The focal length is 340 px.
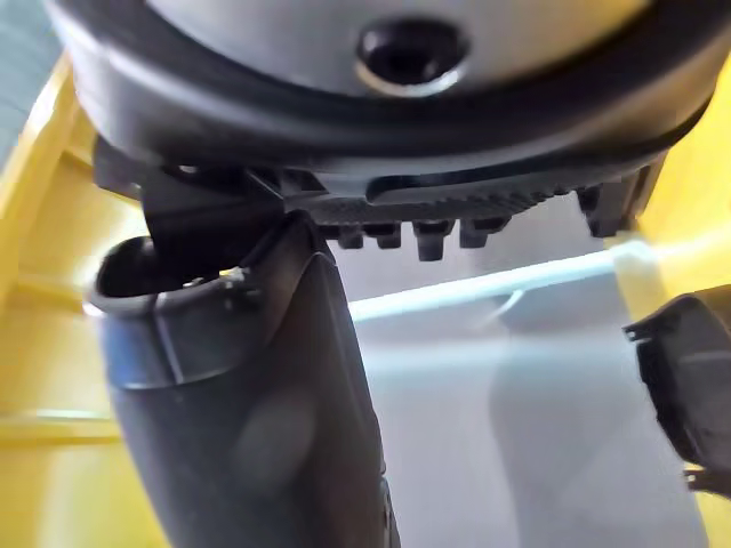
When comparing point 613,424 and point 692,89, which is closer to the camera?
point 692,89

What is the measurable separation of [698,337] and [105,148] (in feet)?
0.372

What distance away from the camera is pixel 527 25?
0.156 feet

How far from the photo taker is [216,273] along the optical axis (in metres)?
0.070

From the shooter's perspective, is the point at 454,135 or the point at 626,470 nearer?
the point at 454,135

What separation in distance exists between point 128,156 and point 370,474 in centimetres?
8.4

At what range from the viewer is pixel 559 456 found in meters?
0.164

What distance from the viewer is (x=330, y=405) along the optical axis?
0.065m

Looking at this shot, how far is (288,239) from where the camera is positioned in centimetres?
6.9

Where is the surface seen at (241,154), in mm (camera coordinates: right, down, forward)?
(-24, -22, 62)

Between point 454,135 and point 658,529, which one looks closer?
point 454,135

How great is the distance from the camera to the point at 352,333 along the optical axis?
8.3cm

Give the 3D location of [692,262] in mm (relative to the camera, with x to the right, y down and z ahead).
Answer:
(82, -4, 88)

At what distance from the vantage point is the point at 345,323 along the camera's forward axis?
80 mm

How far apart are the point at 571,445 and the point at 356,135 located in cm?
17.5

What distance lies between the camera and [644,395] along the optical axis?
0.158 meters

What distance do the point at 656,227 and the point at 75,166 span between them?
0.580 feet

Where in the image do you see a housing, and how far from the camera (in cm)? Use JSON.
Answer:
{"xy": [691, 377], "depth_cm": 5.9}
